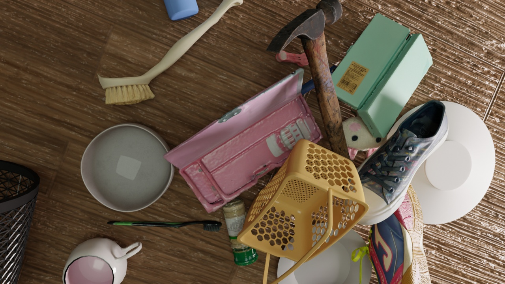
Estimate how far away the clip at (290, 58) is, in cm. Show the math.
Endpoints: (275, 56), (307, 60)
Actual size ~ 5.5 cm
Size in the image = sqrt((307 - 275)**2 + (60 - 56)**2) = 32 px
Focal length ~ 360 px
Distance = focal length * actual size / size in the image = 360 * 5.5 / 32 = 61.9 cm
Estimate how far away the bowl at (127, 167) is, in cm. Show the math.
Endpoints: (80, 169), (174, 169)
Actual size ~ 14.6 cm
Size in the image = 174 - 80 = 94 px
Distance = focal length * actual size / size in the image = 360 * 14.6 / 94 = 55.9 cm
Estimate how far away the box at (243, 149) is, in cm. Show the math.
Endpoints: (166, 160), (303, 69)
Actual size ~ 25.7 cm
Size in the image = sqrt((303 - 166)**2 + (160 - 69)**2) = 164 px
Distance = focal length * actual size / size in the image = 360 * 25.7 / 164 = 56.4 cm
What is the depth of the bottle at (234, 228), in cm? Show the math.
Endpoints: (230, 201), (247, 264)
Actual size ~ 11.1 cm
Size in the image = sqrt((247 - 230)**2 + (264 - 201)**2) = 65 px
Distance = focal length * actual size / size in the image = 360 * 11.1 / 65 = 61.5 cm
